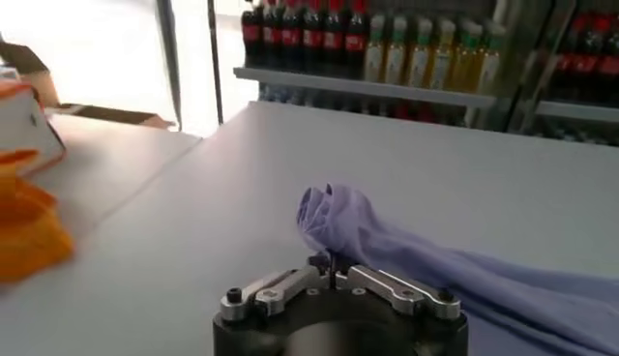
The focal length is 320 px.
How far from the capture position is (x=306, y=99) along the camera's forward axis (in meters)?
1.280

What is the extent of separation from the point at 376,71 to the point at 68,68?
2.026 m

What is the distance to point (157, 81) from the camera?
1.929 meters

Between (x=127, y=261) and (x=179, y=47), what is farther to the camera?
(x=179, y=47)

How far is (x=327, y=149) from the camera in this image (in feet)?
1.581

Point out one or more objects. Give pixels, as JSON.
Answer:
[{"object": "shirt", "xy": [334, 218]}]

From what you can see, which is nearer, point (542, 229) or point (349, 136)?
point (542, 229)

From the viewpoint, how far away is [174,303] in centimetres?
24.9

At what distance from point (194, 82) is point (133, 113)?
517mm

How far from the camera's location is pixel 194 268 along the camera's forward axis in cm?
28.0

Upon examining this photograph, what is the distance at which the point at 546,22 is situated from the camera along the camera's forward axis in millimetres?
821

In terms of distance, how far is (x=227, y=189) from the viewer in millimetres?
381

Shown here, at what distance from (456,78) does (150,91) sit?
1.762 metres

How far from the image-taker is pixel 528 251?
318mm

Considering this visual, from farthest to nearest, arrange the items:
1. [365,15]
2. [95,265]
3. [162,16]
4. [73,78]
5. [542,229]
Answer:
[73,78] → [162,16] → [365,15] → [542,229] → [95,265]

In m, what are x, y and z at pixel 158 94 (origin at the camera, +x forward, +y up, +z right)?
(1.971, 0.551, -0.940)

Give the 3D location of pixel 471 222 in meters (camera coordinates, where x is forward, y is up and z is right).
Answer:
(0.352, -0.044, 0.179)

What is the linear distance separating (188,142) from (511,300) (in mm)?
434
